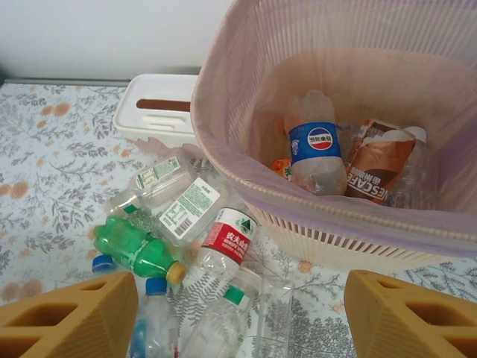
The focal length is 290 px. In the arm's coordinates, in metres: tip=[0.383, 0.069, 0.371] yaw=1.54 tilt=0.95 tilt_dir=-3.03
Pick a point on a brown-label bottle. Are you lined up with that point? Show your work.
Brown-label bottle: pixel (376, 170)
Going straight down, the gripper lands at: (289, 319)
Error right in the image ≈ 0.105 m
Error up in the image ≈ 0.131 m
Image right, in the arm's axes = (cos(yaw), sin(yaw)) = (cos(1.54), sin(1.54)) = (0.031, 1.000)
Image up, in the arm's axes = (-sin(yaw), cos(yaw)) = (-1.000, 0.031)
Move = error right × image right + error up × image up = 0.105 × (0.031, 1.000) + 0.131 × (-1.000, 0.031) = (-0.128, 0.109) m
Target = tip + move = (0.383, 0.069) + (-0.128, 0.109) = (0.255, 0.178) m
Distance to move = √((-0.128)² + 0.109²) = 0.168 m
Lined up (within 0.02 m)? 0.168 ≥ 0.02, so no
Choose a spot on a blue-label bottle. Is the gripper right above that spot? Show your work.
Blue-label bottle: pixel (314, 145)
Going straight down, the gripper lands at: (289, 319)
Error right in the image ≈ 0.047 m
Error up in the image ≈ 0.161 m
Image right, in the arm's axes = (cos(yaw), sin(yaw)) = (cos(1.54), sin(1.54)) = (0.031, 1.000)
Image up, in the arm's axes = (-sin(yaw), cos(yaw)) = (-1.000, 0.031)
Move = error right × image right + error up × image up = 0.047 × (0.031, 1.000) + 0.161 × (-1.000, 0.031) = (-0.160, 0.052) m
Target = tip + move = (0.383, 0.069) + (-0.160, 0.052) = (0.223, 0.121) m
Distance to move = √((-0.160)² + 0.052²) = 0.168 m
Lined up (within 0.02 m)? 0.168 ≥ 0.02, so no
